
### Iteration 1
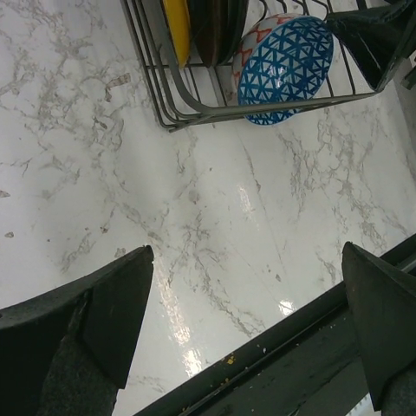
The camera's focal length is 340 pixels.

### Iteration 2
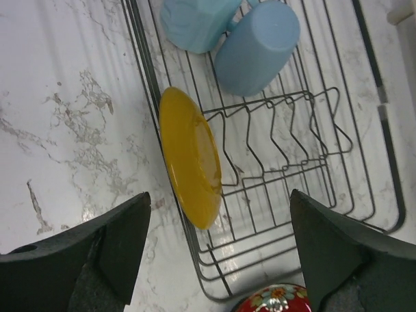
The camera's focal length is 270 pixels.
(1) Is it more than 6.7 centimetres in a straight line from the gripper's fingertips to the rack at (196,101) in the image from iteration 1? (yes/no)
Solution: Yes.
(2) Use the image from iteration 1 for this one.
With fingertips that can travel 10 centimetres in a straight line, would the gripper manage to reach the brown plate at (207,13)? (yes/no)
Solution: No.
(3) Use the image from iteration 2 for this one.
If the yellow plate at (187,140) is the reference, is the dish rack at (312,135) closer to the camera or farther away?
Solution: Farther.
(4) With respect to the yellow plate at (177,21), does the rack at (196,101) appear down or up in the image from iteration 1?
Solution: Down.
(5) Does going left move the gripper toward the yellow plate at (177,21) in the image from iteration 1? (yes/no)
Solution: Yes.
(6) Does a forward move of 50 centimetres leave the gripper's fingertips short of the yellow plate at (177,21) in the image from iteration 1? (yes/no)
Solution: No.
